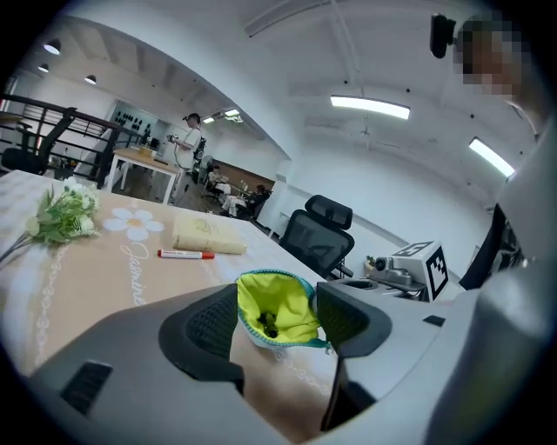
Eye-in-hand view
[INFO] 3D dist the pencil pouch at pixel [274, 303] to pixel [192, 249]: 0.29 meters.
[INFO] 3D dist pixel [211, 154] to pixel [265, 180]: 3.14 meters.
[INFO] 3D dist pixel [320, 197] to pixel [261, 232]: 0.53 meters.
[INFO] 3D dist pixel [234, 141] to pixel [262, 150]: 1.74 meters.
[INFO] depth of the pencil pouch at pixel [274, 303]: 0.13 meters.
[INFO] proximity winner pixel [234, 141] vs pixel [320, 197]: Pixel [320, 197].
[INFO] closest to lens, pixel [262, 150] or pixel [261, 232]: Pixel [261, 232].
